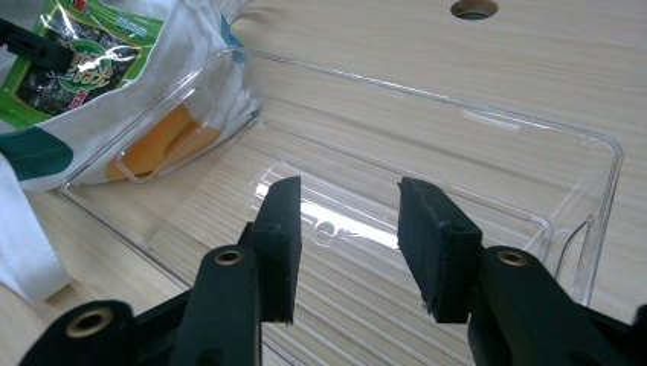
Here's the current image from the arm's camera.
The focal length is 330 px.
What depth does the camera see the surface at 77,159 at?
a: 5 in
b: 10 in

b

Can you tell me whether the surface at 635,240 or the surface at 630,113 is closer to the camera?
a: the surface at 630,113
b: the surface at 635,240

b

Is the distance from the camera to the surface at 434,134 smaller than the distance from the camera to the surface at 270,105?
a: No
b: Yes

b

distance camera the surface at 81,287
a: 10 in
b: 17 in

a

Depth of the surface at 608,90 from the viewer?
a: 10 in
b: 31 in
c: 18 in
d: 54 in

a

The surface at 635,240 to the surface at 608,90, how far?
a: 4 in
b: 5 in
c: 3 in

b

